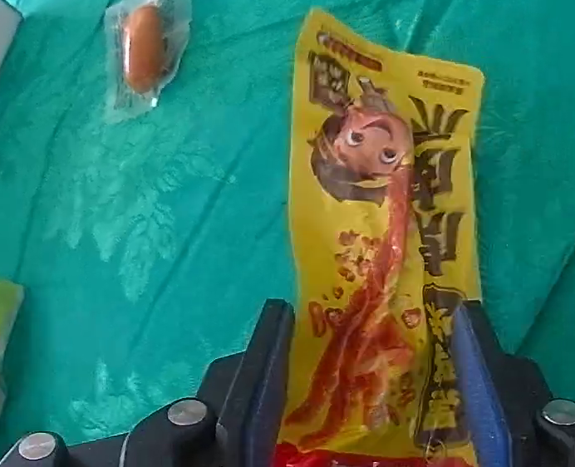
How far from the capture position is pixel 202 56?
252 millimetres

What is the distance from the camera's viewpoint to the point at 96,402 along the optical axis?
0.685 ft

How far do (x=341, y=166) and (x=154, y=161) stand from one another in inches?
5.51

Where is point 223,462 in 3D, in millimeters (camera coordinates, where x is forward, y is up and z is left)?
(75, -36, 11)

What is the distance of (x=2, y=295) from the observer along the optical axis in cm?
25.2

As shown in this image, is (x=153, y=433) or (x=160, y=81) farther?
(x=160, y=81)

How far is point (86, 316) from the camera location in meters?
0.230

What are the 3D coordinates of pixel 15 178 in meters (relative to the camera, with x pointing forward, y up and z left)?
(0.319, 0.033, 0.190)

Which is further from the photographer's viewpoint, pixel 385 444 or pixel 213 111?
pixel 213 111

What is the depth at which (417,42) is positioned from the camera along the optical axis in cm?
18.5

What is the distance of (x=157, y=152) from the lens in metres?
0.241

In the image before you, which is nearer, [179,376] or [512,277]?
[512,277]

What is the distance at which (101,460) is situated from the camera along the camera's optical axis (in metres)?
0.077

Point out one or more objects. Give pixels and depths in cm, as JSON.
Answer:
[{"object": "yellow strip pouch", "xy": [388, 248], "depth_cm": 12.0}]

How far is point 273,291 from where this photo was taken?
181 mm

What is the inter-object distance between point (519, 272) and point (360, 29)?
0.123 metres

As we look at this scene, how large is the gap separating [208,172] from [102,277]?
73 mm
